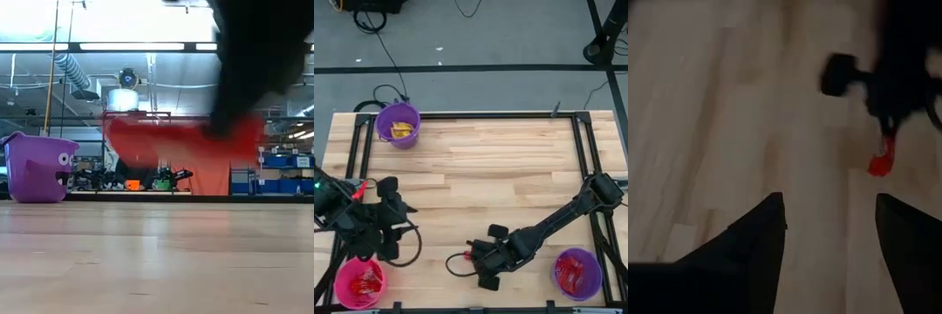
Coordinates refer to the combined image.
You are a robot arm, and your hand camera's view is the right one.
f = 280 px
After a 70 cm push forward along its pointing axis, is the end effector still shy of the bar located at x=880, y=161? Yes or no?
no

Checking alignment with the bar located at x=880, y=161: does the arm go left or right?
right

